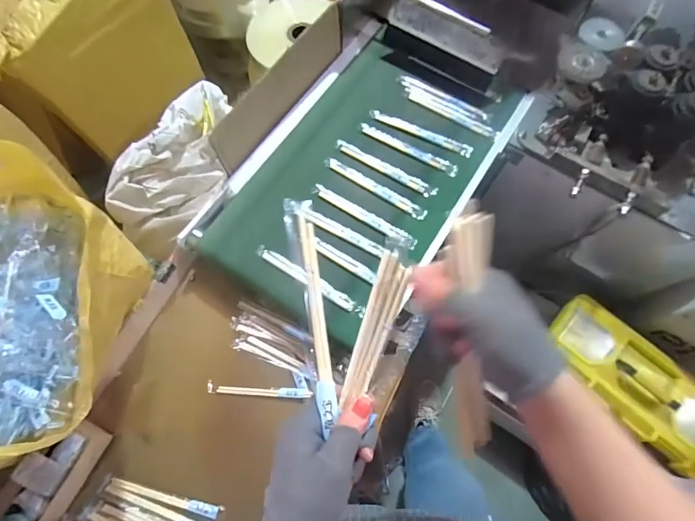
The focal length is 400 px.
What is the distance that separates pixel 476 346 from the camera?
296mm

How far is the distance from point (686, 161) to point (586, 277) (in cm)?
34.3

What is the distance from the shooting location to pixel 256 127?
2.512 feet

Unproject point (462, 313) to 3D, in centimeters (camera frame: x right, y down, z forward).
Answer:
(8.6, 4.0, 29.7)

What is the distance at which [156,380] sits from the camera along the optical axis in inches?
30.45

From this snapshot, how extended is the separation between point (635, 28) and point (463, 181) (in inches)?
16.89

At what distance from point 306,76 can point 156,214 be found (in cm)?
52.4

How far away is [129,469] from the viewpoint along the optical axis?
0.715 meters

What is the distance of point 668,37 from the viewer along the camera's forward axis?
85.2 cm

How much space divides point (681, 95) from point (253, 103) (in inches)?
30.74

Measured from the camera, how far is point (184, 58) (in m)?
1.169

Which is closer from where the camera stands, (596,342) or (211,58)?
(596,342)

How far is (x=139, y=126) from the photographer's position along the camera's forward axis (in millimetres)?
1162

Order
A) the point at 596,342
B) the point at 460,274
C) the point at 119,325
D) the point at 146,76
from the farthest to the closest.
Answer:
the point at 146,76 > the point at 596,342 > the point at 119,325 > the point at 460,274

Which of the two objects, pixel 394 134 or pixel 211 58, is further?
pixel 211 58

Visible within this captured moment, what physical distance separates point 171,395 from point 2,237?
1.277ft

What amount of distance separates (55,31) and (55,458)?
86.6 cm

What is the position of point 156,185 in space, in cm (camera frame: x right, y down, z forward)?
(-48.7, -19.0, 101.0)

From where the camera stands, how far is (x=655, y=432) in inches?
32.67

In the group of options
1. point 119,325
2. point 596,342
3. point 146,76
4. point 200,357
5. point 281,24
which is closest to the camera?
point 119,325

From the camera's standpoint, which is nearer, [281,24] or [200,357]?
[200,357]

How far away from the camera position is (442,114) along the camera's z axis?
2.816 ft

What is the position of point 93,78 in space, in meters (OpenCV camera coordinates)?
(-0.635, -0.456, 0.991)
